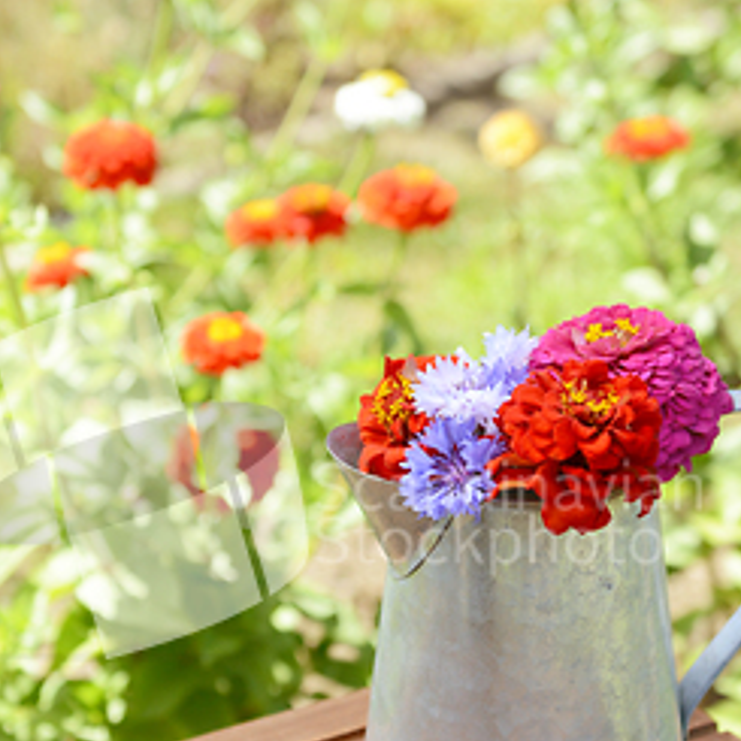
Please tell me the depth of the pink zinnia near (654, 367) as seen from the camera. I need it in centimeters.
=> Relative to the camera, the pink zinnia near (654, 367) sits at a depth of 70.0 cm.
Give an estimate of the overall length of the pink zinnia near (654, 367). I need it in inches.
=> In the real world, the longest dimension of the pink zinnia near (654, 367) is about 2.9 in.
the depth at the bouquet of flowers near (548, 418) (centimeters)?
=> The bouquet of flowers near (548, 418) appears at a camera distance of 67.8 cm.
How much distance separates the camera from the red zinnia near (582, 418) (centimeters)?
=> The depth of the red zinnia near (582, 418) is 67.8 cm.
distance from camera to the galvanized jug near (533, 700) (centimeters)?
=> The depth of the galvanized jug near (533, 700) is 73.3 cm.
